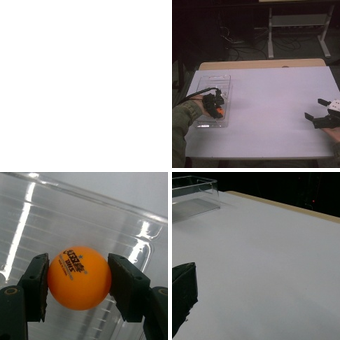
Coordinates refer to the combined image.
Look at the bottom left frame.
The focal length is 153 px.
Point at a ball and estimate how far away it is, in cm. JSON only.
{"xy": [79, 278], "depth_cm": 7.9}
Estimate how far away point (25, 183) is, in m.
0.14
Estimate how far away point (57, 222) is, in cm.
13.7
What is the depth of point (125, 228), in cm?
13.4
